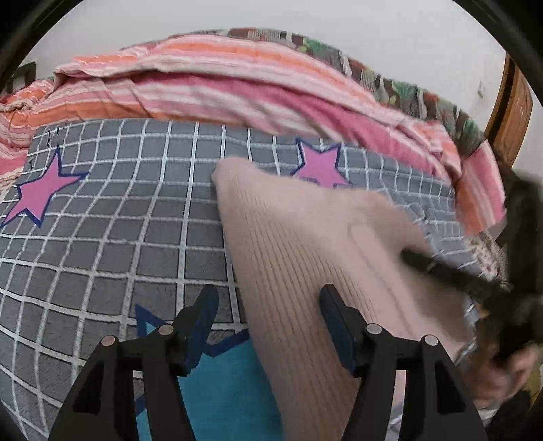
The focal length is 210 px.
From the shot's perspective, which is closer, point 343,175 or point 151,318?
point 151,318

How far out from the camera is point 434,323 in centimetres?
11.3

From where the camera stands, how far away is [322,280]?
4.99 inches

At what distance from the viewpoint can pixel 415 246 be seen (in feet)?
0.554

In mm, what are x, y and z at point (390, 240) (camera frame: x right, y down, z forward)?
(119, 4, 180)

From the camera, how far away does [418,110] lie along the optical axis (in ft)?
1.337

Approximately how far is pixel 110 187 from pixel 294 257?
0.256 m

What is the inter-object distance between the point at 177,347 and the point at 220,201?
0.514ft

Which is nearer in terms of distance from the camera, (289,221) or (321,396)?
(321,396)

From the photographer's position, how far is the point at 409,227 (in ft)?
0.616

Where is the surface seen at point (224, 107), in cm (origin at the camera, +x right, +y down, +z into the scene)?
(-7.2, -20.9, 28.7)

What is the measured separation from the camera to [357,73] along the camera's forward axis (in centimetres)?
38.1

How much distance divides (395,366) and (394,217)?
0.190 meters

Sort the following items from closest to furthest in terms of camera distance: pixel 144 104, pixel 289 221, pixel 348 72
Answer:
pixel 289 221 < pixel 144 104 < pixel 348 72

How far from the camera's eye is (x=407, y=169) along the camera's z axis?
35.8 centimetres

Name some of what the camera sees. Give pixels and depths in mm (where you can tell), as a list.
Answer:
- pale pink ribbed knit sweater [305,244]: 149 mm
- wooden door [512,112]
- grey checked bedspread [136,237]: 173 mm

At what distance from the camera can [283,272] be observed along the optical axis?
13.1 cm

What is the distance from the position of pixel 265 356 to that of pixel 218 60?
1.270 ft
